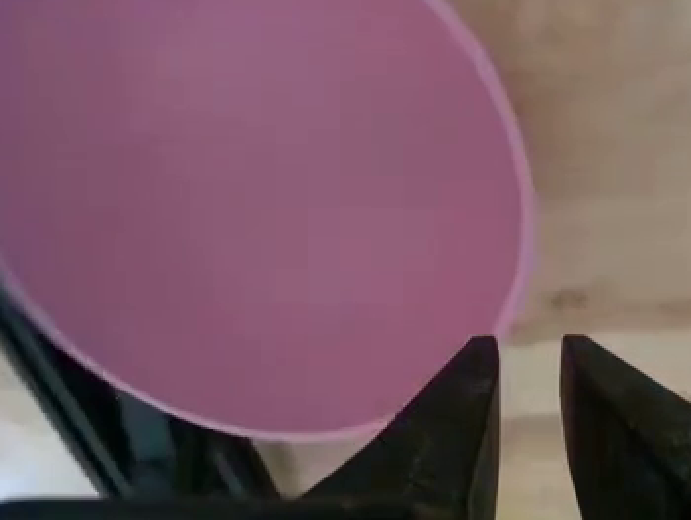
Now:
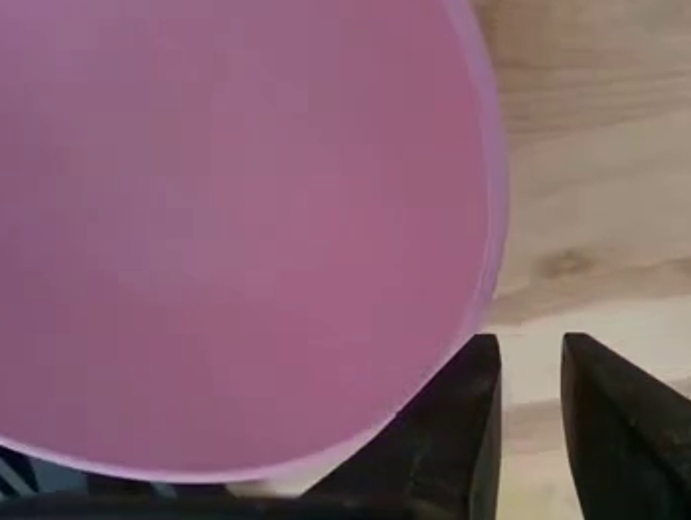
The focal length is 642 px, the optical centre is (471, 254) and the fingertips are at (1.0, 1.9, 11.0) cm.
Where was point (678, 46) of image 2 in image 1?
[663, 141]
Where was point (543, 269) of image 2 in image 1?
[551, 304]
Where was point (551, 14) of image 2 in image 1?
[567, 112]
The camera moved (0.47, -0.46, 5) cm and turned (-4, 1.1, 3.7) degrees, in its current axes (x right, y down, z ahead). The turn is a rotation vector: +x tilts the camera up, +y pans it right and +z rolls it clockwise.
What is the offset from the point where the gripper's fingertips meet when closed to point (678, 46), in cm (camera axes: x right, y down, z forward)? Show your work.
In image 1: (663, 141)
Lens distortion: small
Corrected for the turn = (663, 141) rotated by (4, -1.1, -3.7) degrees = (643, 83)
Parallax in y = 83 − 46 = 37 px
Pixels from centre = 83 − 254 = -171 px
Depth = (focal length × move down − pixels from centre × move ahead) / parallax = (642 × (-0.46) − (-171) × 5) / 37 = (-295.32 − (-855)) / 37 = 559.68 / 37 = 15.1 cm
Right of the camera = (x − centre x) × depth / focal length = (678 − 471) × 15.1 / 642 = 4.9 cm
Down from the camera = (y − centre y) × depth / focal length = (46 − 254) × 15.1 / 642 = -4.9 cm
Offset = (right, down, depth) − fingertips = (4.9, -4.9, 15.1) − (1.0, 1.9, 11.0) = (3.9, -6.8, 4.1) cm
Would closing now pinch that exact spot? no
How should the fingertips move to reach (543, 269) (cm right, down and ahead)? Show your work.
In image 1: (551, 304)
Lens distortion: small
Corrected for the turn = (551, 304) rotated by (4, -1.1, -3.7) degrees = (540, 254)
Parallax in y = 254 − 269 = -15 px
Pixels from centre = 254 − 254 = 0 px
Depth = (focal length × move down − pixels from centre × move ahead) / parallax = (642 × (-0.46) − 0 × 5) / (-15) = (-295.32 − 0) / (-15) = -295.32 / (-15) = 19.7 cm
Right of the camera = (x − centre x) × depth / focal length = (543 − 471) × 19.7 / 642 = 2.2 cm
Down from the camera = (y − centre y) × depth / focal length = (269 − 254) × 19.7 / 642 = 0.5 cm
Offset = (right, down, depth) − fingertips = (2.2, 0.5, 19.7) − (1.0, 1.9, 11.0) = (1.2, -1.4, 8.7) cm
Would closing now pinch that exact spot? no
